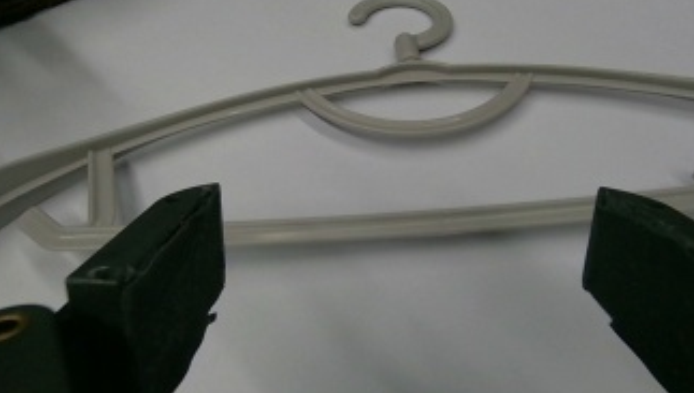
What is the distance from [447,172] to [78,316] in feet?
0.590

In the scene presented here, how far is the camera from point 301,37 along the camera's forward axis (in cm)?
29.1

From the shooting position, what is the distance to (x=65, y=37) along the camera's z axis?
0.308 m

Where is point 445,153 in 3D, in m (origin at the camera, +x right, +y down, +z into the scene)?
(0.049, -0.021, 0.228)

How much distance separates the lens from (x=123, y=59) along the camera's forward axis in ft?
0.953

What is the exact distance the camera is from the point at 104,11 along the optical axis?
1.062ft

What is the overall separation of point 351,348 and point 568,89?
0.180 meters

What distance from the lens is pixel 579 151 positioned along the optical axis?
22.3 centimetres

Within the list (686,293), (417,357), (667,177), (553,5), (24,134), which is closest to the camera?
(686,293)

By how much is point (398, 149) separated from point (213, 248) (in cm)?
15.4

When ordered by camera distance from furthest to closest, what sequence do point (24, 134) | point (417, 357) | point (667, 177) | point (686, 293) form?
point (24, 134) > point (667, 177) > point (417, 357) > point (686, 293)

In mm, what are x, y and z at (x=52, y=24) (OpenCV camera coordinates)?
(-202, -118, 318)

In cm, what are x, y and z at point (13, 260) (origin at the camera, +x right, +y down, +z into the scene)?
(-14.7, 2.8, 20.9)

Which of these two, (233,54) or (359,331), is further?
(233,54)

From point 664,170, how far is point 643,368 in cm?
9.8

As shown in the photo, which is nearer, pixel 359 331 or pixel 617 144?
pixel 359 331

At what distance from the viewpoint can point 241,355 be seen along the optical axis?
0.585ft

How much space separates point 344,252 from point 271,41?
0.158 metres

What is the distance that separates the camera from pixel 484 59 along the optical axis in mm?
268

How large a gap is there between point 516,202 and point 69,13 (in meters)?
0.324

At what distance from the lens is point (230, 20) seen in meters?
0.307

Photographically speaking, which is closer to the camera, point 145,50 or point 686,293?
point 686,293

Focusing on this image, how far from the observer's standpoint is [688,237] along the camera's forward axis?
0.071 metres
